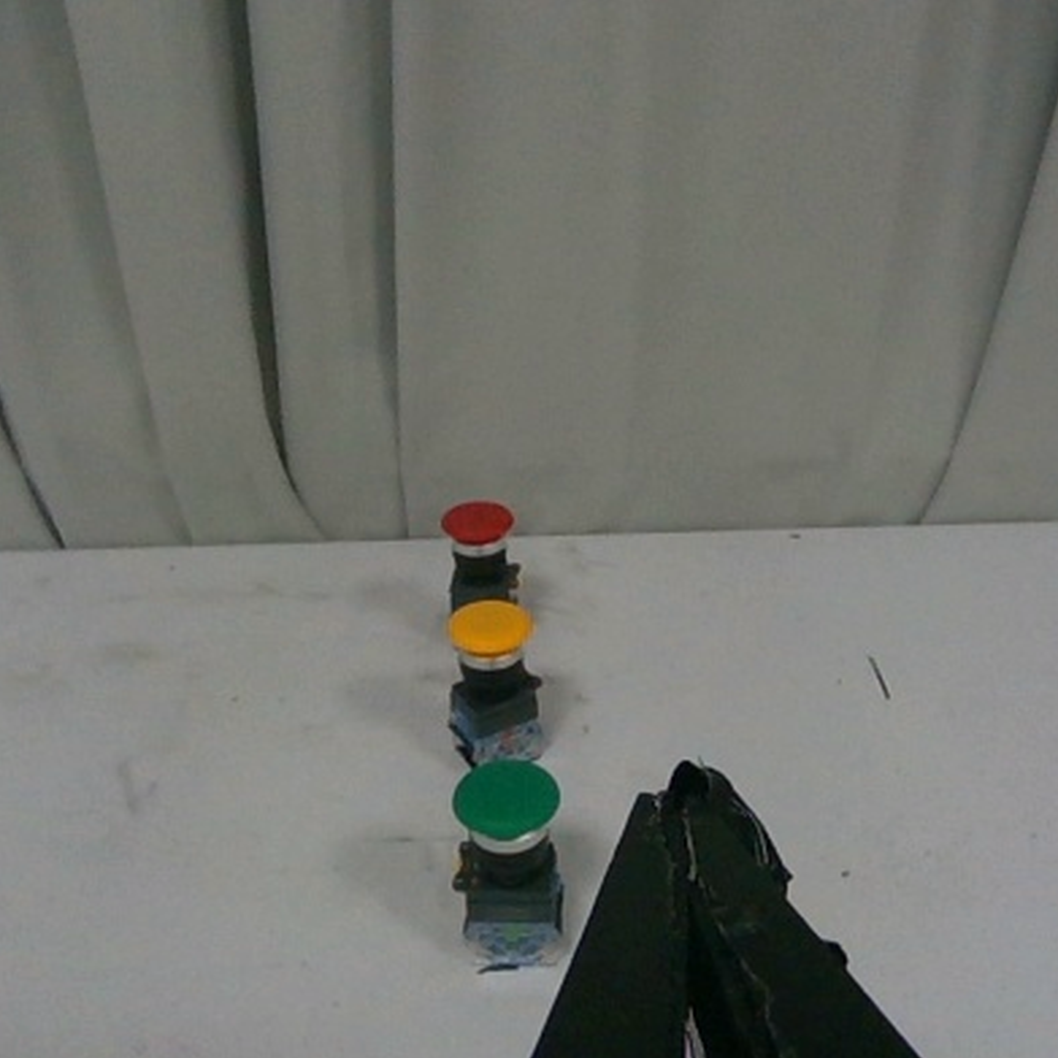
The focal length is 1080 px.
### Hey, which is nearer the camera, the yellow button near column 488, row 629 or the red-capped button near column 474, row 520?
The yellow button is closest.

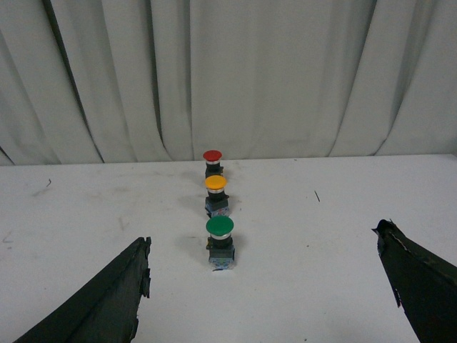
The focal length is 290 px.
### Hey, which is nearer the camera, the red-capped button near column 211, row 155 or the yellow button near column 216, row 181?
The yellow button is closest.

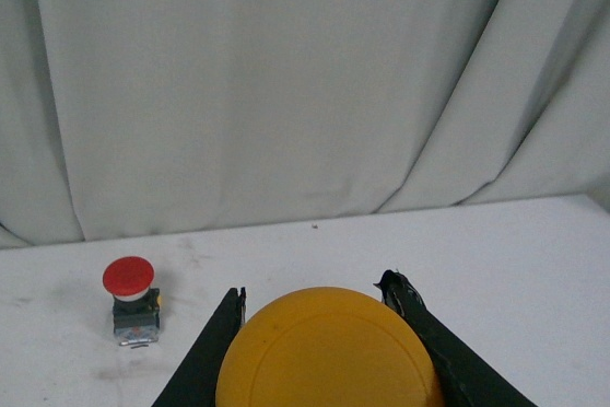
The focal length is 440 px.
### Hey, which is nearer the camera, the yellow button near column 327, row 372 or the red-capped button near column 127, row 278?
The yellow button is closest.

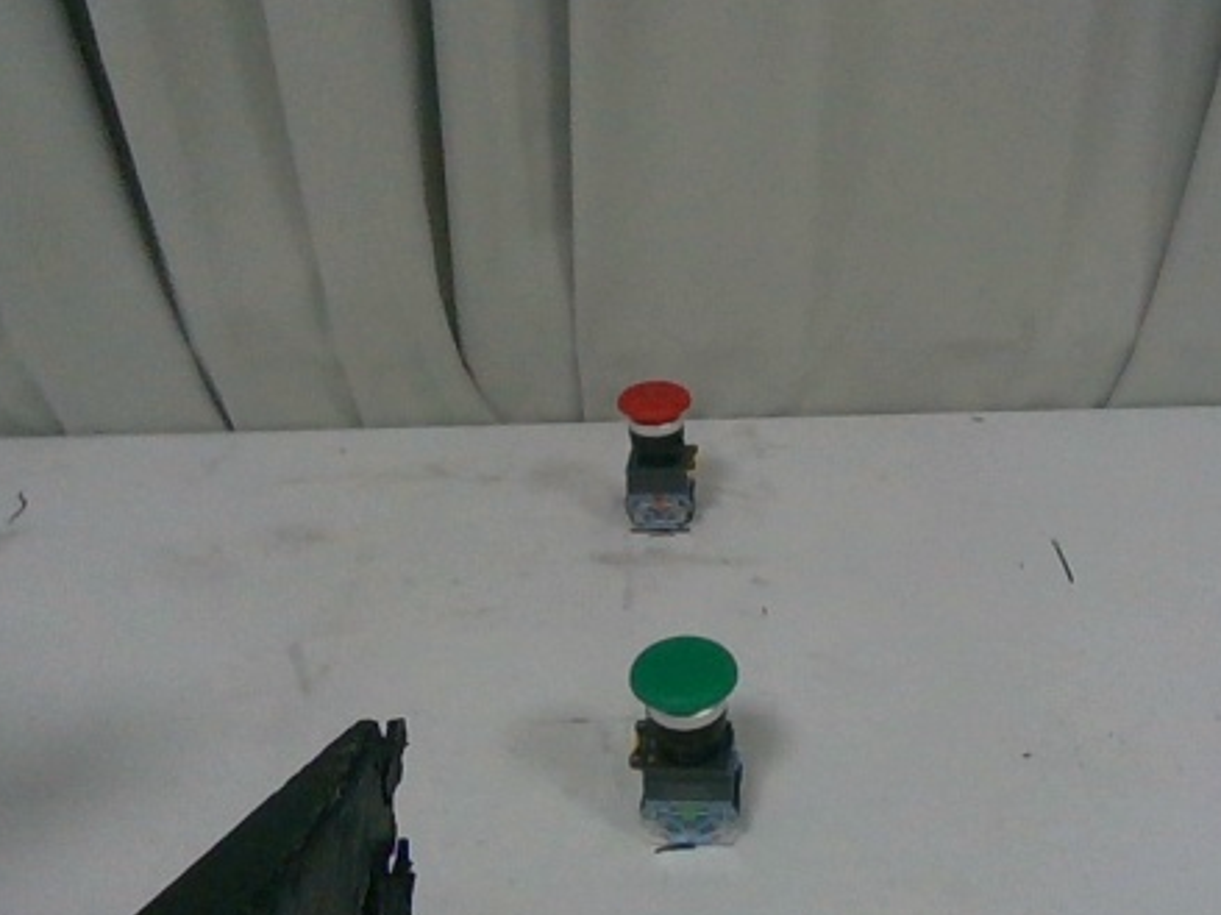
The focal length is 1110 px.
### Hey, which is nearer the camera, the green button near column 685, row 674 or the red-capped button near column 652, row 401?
The green button is closest.

